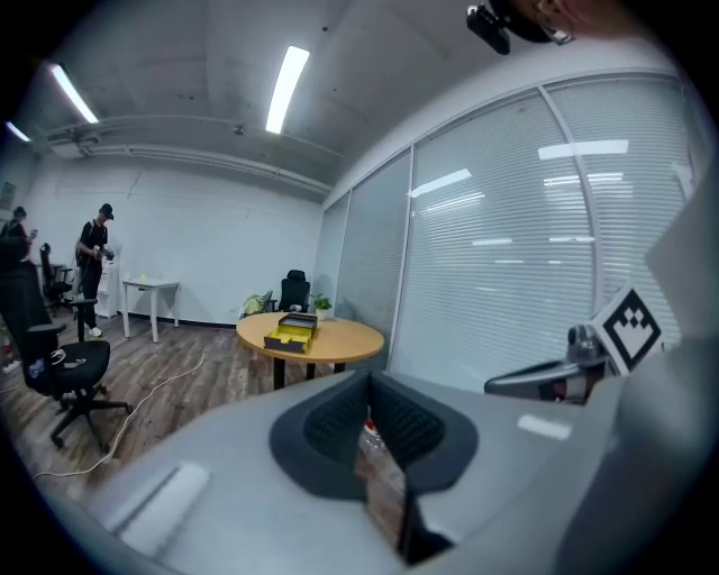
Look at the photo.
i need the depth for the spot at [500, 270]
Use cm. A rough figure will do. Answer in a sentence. Along the camera's viewing axis, the spot at [500, 270] is 69 cm out.
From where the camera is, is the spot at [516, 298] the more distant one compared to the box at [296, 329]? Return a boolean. false
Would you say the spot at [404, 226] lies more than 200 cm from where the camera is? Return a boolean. false
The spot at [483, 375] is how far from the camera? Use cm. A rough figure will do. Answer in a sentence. The z-distance from the camera to the spot at [483, 375] is 68 cm.
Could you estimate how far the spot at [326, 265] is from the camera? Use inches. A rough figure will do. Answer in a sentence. The spot at [326, 265] appears at a camera distance of 101 in.
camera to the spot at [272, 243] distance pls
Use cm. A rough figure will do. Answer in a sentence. From the viewpoint of this photo, the spot at [272, 243] is 283 cm away.
